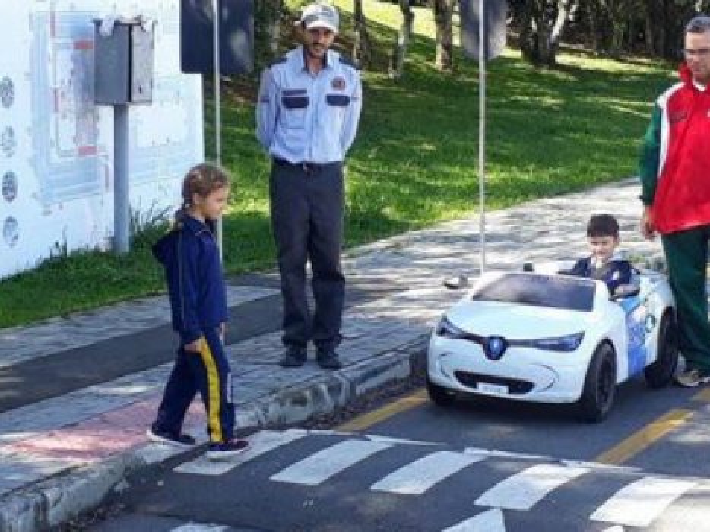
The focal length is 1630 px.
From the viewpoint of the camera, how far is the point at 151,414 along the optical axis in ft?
28.6

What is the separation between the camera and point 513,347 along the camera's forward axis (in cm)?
915

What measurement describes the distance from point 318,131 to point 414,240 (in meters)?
6.98

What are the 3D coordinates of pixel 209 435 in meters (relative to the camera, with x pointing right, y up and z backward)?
(-0.73, -0.84, -8.12)

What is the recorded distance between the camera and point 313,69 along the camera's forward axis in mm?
9857

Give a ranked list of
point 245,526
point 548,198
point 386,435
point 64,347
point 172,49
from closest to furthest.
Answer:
1. point 245,526
2. point 386,435
3. point 64,347
4. point 172,49
5. point 548,198

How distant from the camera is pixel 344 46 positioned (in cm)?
3681

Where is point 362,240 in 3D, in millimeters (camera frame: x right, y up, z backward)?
(78, 257, -16722)

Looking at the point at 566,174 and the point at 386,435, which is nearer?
the point at 386,435

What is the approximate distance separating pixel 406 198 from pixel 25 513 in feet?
43.9

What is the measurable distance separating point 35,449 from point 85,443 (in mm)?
263

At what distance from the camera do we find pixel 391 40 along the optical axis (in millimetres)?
40423

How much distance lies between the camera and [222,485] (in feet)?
25.2

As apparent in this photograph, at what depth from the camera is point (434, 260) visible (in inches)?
600

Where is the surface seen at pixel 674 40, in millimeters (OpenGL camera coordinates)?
(10483, 7414, -53844)

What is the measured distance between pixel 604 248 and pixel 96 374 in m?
3.19

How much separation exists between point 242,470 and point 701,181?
3.55 m

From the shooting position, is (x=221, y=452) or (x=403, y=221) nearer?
(x=221, y=452)

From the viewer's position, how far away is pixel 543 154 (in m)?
26.3

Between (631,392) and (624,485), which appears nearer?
(624,485)

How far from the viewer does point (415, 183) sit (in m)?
21.5

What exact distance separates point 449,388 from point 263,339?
2.05m

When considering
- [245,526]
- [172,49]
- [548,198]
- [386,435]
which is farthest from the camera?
[548,198]
